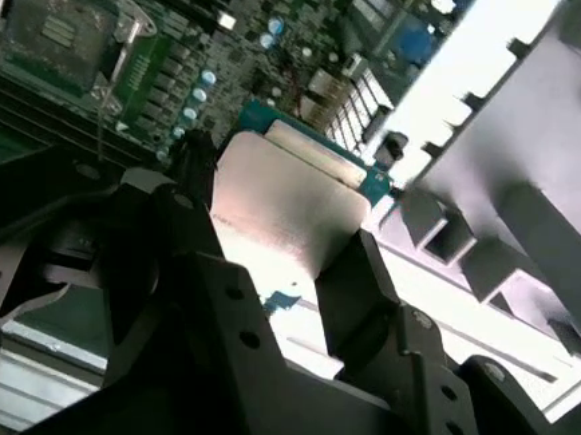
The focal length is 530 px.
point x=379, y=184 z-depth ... 14.7 centimetres
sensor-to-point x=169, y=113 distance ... 34.0 centimetres
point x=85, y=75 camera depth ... 32.3 centimetres
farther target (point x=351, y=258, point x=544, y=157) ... Point x=544, y=157
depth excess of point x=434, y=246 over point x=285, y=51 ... 5.4 centimetres
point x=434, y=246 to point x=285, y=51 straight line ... 16.6 centimetres
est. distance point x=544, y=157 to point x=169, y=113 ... 25.3 centimetres
